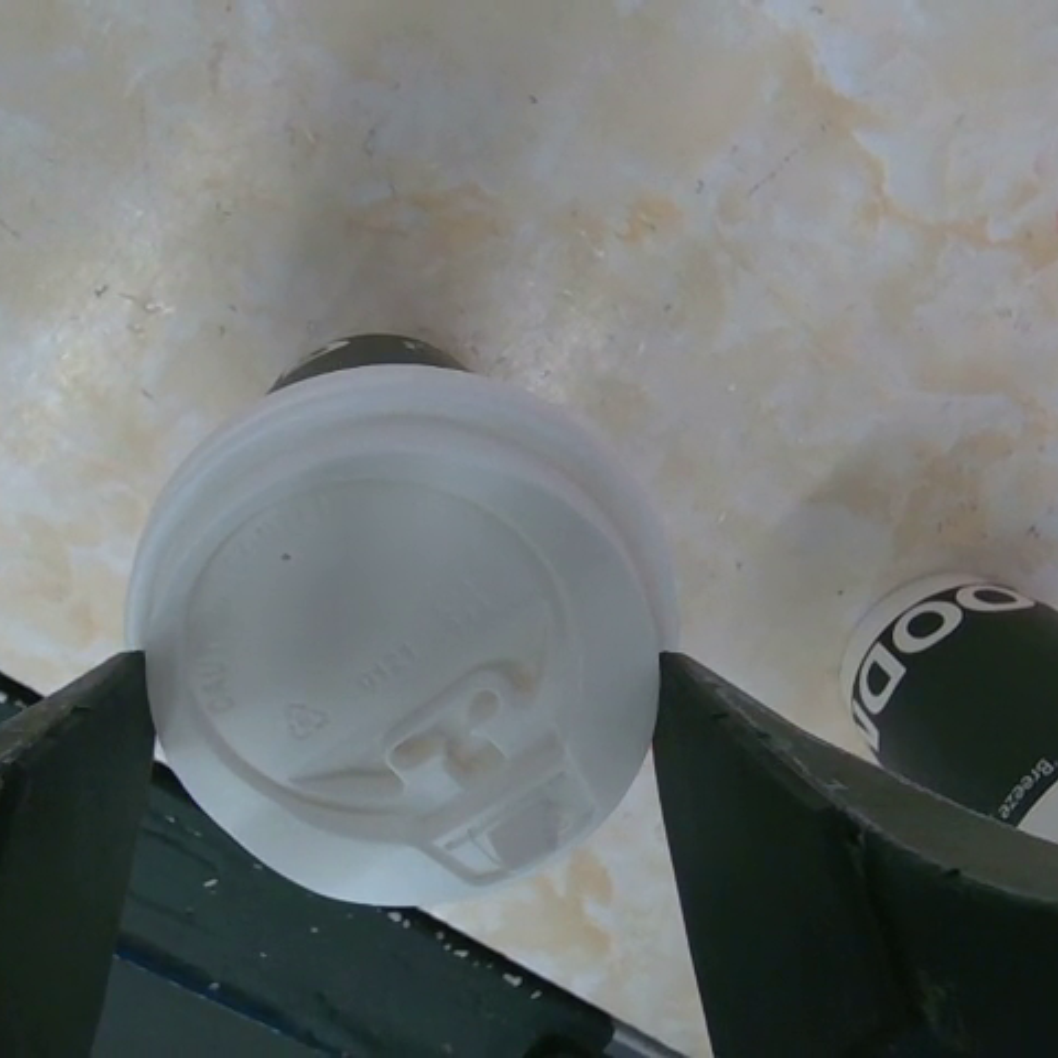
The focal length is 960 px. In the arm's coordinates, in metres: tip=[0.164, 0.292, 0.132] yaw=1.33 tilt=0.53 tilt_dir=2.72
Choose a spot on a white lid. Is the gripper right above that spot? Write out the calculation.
White lid: pixel (400, 611)
Spot straight below the gripper: (405, 667)
Offset right in the image ≈ -0.001 m
Offset up in the image ≈ 0.011 m
Image right, in the arm's axes = (cos(yaw), sin(yaw)) = (cos(1.33), sin(1.33)) = (0.238, 0.971)
Image up, in the arm's axes = (-sin(yaw), cos(yaw)) = (-0.971, 0.238)
Move = offset right × image right + offset up × image up = -0.001 × (0.238, 0.971) + 0.011 × (-0.971, 0.238) = (-0.011, 0.002) m
New position = tip + move = (0.164, 0.292) + (-0.011, 0.002) = (0.153, 0.294) m
Distance to move = √((-0.011)² + 0.002²) = 0.011 m
Lined up (within 0.02 m)? 0.011 < 0.02, so yes
